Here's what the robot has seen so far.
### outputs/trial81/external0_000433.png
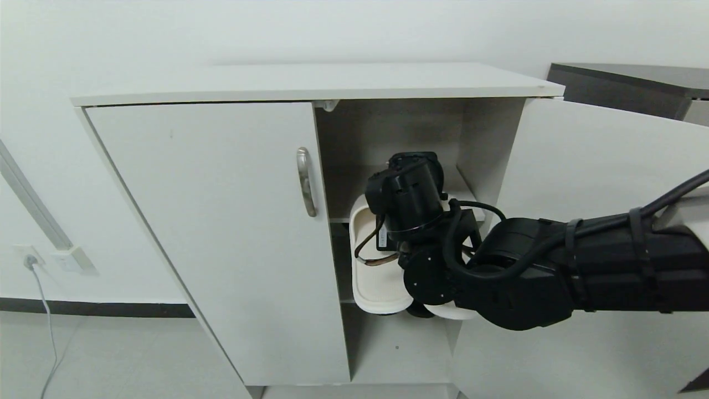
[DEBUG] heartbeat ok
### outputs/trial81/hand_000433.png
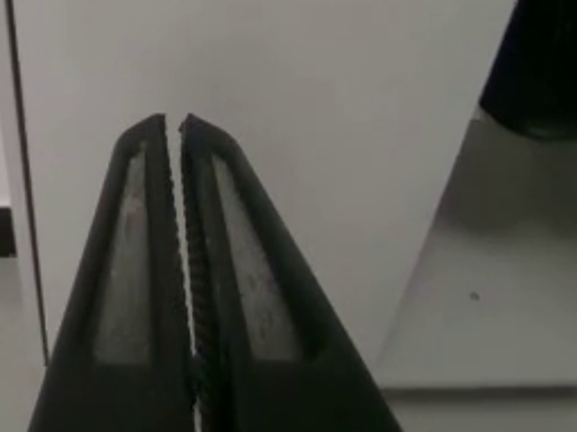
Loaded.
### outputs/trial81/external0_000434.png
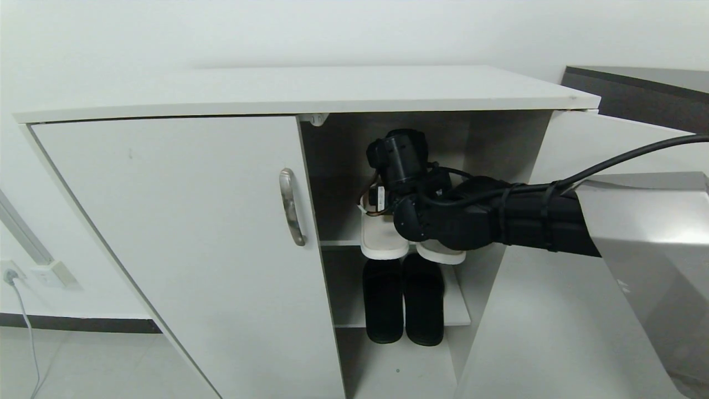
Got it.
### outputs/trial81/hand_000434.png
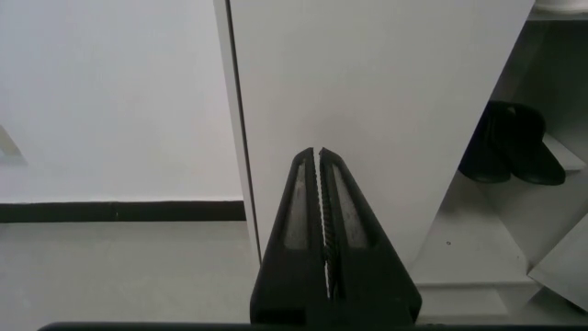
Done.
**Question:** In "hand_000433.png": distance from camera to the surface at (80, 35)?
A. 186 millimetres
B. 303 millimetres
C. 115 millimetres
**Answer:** B

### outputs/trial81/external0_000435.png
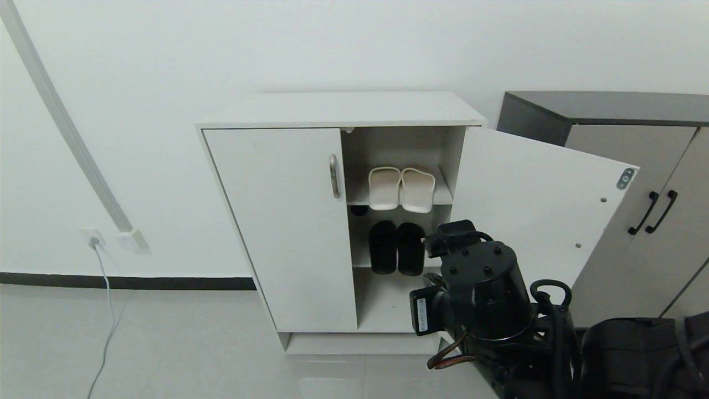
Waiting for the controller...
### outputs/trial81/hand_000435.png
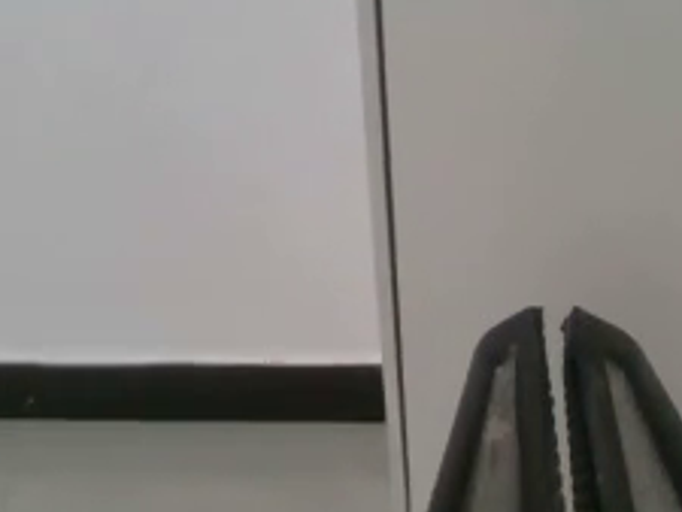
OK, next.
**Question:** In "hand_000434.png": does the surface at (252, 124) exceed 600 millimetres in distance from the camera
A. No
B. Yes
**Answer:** A

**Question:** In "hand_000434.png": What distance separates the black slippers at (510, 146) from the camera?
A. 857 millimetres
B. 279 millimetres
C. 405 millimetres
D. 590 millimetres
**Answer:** C

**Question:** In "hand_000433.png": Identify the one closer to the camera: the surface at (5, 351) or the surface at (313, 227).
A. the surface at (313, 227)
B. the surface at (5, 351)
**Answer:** A

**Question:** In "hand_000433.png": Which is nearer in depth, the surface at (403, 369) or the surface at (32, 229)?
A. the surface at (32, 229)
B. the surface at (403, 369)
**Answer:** A

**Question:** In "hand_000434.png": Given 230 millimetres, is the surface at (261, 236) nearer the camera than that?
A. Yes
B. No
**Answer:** B

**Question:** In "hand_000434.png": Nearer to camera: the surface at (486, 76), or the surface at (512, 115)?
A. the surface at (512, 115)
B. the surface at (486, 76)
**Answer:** B

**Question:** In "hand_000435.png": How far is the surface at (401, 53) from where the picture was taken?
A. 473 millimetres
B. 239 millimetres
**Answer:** A

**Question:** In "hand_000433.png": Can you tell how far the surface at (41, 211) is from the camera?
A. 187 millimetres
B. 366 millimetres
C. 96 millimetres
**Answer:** B

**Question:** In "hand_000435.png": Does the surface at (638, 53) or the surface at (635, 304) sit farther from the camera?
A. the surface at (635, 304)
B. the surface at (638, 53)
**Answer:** A

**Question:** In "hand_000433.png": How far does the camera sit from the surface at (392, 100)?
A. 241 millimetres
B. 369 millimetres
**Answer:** B

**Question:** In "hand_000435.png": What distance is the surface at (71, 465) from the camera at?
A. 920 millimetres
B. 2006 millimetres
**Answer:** A

